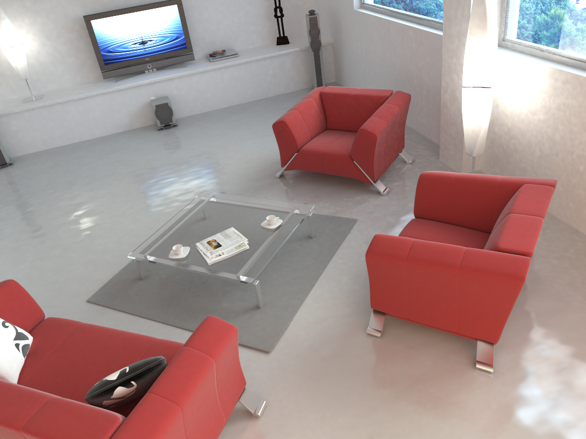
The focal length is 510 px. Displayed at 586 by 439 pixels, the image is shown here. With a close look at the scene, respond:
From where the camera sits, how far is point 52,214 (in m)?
5.47

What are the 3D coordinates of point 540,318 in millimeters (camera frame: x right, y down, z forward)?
(1620, 650, 3321)

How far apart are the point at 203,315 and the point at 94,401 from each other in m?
1.43

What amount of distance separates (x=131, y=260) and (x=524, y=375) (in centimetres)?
324

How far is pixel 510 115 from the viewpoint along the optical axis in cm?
445

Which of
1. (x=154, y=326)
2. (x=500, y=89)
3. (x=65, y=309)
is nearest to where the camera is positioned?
(x=154, y=326)

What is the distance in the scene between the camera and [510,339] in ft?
10.5

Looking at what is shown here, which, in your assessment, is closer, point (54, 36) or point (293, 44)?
point (54, 36)

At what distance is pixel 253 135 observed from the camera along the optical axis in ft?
21.8

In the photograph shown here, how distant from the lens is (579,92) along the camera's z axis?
12.1 feet

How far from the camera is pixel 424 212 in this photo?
12.4ft

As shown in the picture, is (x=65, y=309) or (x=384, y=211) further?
(x=384, y=211)

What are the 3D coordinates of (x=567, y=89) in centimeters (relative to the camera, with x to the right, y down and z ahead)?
(204, -97, 377)

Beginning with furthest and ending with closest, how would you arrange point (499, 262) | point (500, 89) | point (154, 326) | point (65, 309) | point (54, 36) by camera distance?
point (54, 36)
point (500, 89)
point (65, 309)
point (154, 326)
point (499, 262)

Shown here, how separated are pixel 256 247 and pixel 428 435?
1830 mm

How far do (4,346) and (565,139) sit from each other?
163 inches

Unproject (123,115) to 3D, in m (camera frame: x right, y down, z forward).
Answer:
(-2.44, -1.51, 7.34)

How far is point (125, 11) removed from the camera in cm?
704

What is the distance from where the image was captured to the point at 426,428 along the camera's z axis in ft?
9.04

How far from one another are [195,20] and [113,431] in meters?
6.75

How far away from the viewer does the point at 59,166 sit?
6605mm

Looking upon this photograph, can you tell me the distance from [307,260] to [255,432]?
1.60 m

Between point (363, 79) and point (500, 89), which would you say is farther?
point (363, 79)
